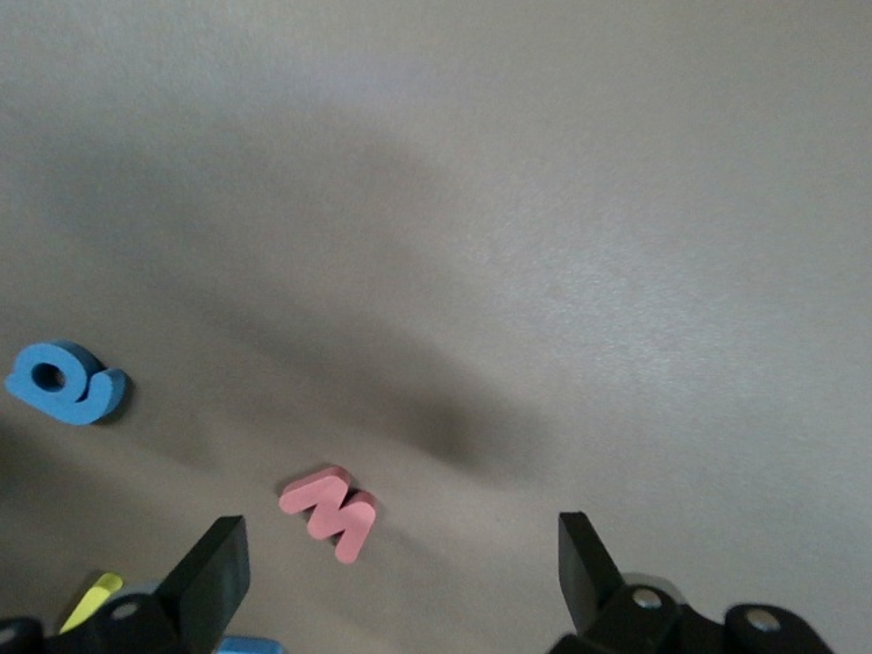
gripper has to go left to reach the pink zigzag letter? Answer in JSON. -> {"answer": true}
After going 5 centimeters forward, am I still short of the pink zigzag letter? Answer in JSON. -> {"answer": false}
